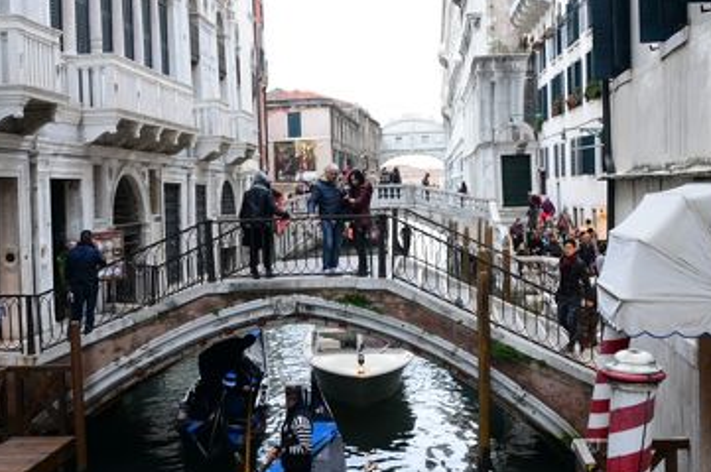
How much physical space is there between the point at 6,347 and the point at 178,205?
23.9ft

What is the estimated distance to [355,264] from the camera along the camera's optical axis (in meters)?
12.4

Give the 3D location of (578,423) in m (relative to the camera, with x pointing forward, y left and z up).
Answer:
(10.25, -2.33, -1.97)

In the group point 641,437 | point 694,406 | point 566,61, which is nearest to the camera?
point 641,437

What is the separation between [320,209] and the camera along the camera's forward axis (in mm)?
11682

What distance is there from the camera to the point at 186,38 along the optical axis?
60.2 ft

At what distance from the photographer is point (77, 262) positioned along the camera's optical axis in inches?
440

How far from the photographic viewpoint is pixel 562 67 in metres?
20.5

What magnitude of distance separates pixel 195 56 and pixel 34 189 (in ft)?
27.3

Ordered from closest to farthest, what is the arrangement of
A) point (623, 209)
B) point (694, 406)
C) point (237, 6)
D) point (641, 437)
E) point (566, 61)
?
1. point (641, 437)
2. point (694, 406)
3. point (623, 209)
4. point (566, 61)
5. point (237, 6)

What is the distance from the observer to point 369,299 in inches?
450

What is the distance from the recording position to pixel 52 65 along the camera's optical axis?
37.2 ft

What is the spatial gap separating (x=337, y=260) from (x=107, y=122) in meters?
3.72

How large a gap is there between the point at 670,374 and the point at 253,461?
6549mm

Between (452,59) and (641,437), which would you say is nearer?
(641,437)

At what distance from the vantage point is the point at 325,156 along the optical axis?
51.0 m

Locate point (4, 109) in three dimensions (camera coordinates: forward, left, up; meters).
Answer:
(10.44, 3.73, 1.35)

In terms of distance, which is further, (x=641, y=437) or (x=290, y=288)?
(x=290, y=288)

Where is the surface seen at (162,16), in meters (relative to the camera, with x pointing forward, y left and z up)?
(17.52, 3.45, 3.93)

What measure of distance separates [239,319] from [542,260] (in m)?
3.93

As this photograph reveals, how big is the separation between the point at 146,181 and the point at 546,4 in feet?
36.5

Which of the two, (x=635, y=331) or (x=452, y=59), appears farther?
(x=452, y=59)

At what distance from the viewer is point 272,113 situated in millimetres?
51841
